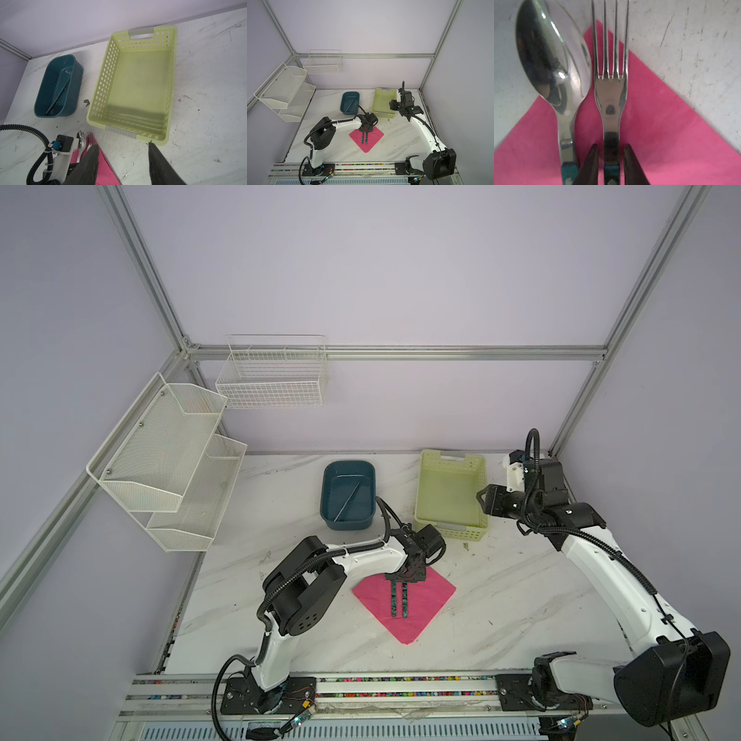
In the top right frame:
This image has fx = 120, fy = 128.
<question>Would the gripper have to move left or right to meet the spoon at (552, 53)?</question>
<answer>left</answer>
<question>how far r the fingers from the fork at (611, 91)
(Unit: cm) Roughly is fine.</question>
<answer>5 cm away.</answer>
